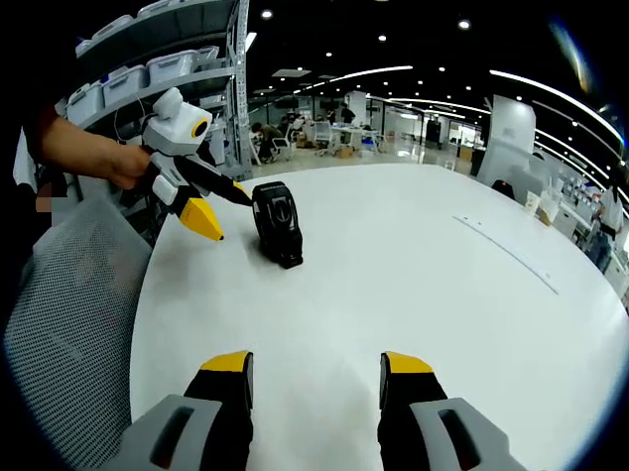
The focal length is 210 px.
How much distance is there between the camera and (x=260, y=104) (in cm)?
489.3

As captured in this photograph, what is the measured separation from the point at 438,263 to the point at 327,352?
0.642 feet

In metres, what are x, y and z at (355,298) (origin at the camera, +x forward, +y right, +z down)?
(0.204, 0.042, 0.064)

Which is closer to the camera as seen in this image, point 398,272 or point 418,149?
point 398,272

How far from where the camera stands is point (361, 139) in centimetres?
449.3

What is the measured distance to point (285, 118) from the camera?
4920mm

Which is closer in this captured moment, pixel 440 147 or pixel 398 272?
pixel 398 272

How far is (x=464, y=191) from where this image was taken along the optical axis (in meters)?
0.561

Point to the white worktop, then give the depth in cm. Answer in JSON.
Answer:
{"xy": [413, 286], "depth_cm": 21.7}

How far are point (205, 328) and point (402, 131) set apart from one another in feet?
19.964

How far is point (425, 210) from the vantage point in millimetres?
399

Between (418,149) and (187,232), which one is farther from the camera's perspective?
(418,149)

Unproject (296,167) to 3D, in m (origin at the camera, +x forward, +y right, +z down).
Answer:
(3.482, -0.316, -1.182)

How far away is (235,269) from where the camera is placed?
0.810 feet

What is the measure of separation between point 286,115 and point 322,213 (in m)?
5.633

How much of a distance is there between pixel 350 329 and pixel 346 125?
214.31 inches

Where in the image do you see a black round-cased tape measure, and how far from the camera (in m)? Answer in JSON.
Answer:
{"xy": [279, 224], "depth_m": 0.242}

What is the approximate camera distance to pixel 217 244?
0.974 ft

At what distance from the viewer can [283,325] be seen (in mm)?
177
